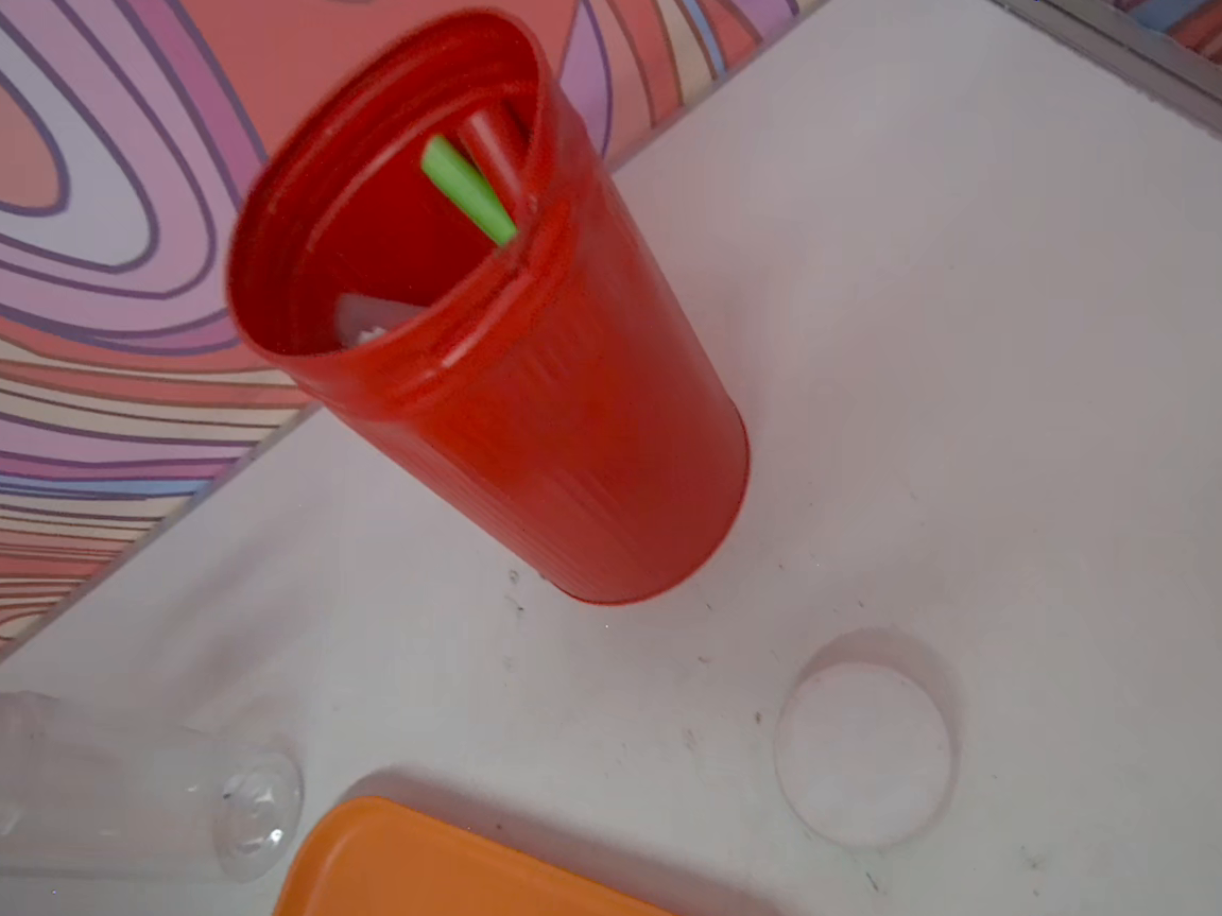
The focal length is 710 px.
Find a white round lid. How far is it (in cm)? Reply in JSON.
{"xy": [865, 745], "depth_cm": 22.3}
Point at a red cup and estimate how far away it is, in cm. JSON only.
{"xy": [547, 396], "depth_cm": 19.2}
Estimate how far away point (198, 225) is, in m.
0.373
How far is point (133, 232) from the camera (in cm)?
36.5
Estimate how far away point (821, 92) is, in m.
0.361
